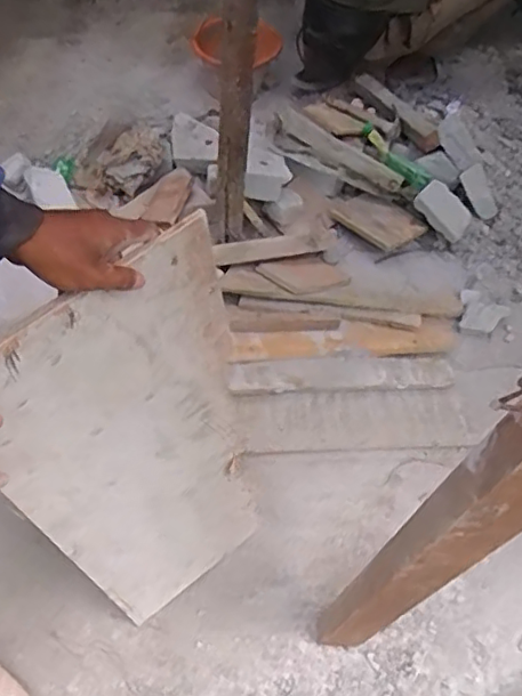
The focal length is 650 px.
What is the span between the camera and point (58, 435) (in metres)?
0.670

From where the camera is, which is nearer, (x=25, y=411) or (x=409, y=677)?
(x=25, y=411)

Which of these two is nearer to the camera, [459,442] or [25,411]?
[25,411]

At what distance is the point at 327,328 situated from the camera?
1532 millimetres

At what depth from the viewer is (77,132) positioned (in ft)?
6.580

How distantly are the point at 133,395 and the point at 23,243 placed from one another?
9.90 inches

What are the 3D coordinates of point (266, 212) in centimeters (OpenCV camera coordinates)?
(1.5, -36.0, 172.4)

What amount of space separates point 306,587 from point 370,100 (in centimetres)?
139.9

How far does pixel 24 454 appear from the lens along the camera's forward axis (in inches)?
25.92

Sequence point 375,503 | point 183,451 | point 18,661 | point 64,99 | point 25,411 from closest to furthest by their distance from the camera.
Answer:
point 25,411, point 183,451, point 18,661, point 375,503, point 64,99

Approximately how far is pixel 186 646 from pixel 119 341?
0.758m

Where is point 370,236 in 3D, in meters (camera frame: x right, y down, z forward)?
(0.284, -0.290, 1.704)

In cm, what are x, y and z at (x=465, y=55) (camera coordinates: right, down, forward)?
(76.0, -109.3, 244.6)

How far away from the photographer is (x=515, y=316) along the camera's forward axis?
164.1 cm

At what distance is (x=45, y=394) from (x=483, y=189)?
5.011 ft

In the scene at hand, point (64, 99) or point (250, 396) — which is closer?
point (250, 396)

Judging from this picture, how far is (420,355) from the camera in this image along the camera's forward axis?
4.957 ft

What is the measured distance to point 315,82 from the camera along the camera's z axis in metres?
2.056

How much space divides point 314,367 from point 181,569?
0.546 metres

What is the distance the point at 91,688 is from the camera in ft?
3.664

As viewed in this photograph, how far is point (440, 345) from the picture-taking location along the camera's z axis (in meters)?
1.538

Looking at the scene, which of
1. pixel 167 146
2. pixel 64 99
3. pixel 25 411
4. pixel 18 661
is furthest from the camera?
pixel 64 99

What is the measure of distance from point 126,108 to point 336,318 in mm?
1084
